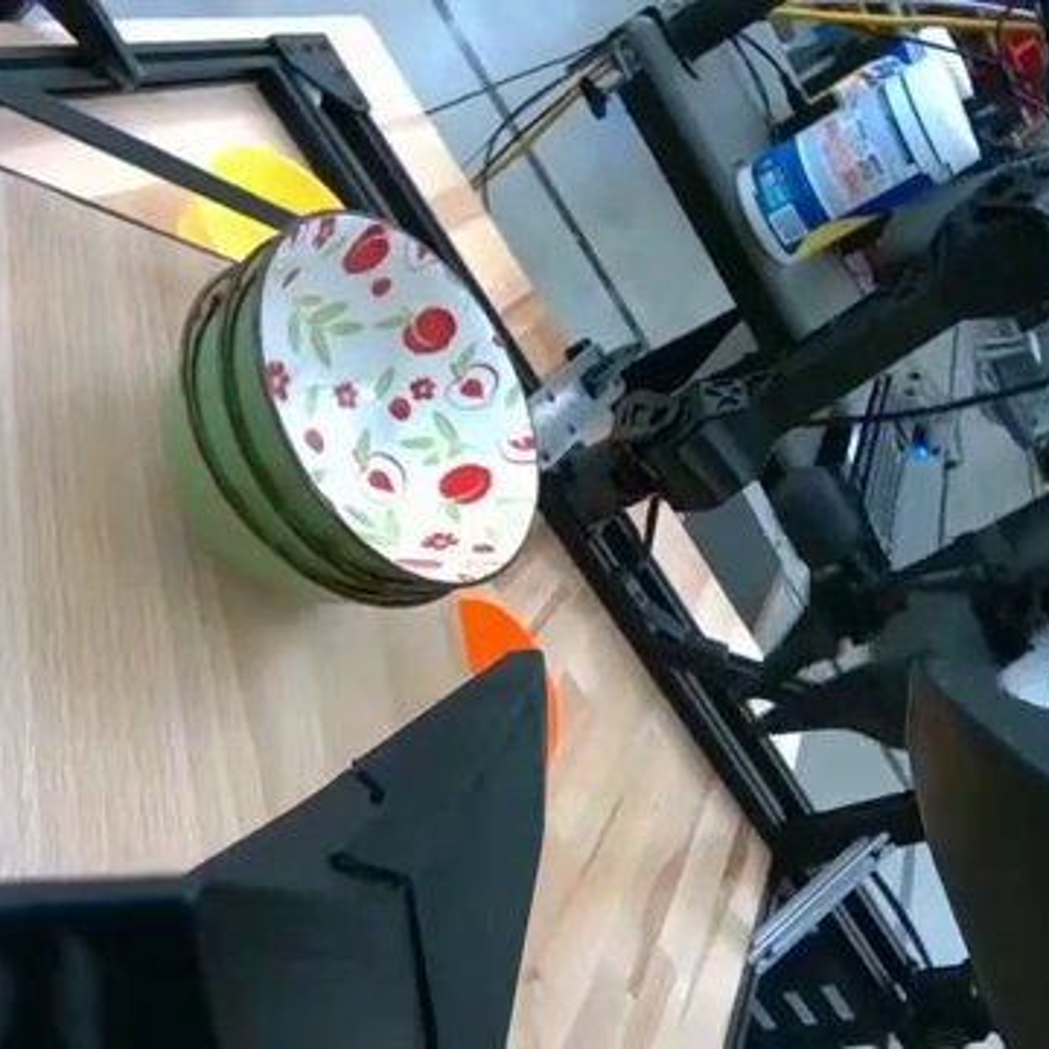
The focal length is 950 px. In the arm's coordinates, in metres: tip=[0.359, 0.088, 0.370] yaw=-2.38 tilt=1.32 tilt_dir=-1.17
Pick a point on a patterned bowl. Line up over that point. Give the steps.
Patterned bowl: pixel (377, 394)
Spot straight below the gripper: left of the image
Error right in the image ~ 0.023 m
Error up in the image ~ 0.204 m
Image right, in the arm's axes = (cos(yaw), sin(yaw)) = (cos(-2.38), sin(-2.38)) = (-0.724, -0.690)
Image up, in the arm's axes = (-sin(yaw), cos(yaw)) = (0.690, -0.724)
Move = error right * image right + error up * image up = 0.023 * (-0.724, -0.690) + 0.204 * (0.690, -0.724) = (0.124, -0.164) m
Target = tip + move = (0.359, 0.088) + (0.124, -0.164) = (0.483, -0.076) m
Length of the move = sqrt(0.124**2 + (-0.164)**2) = 0.206 m
Lined up to begin with (within 0.02 m)? 0.206 >= 0.02, so no
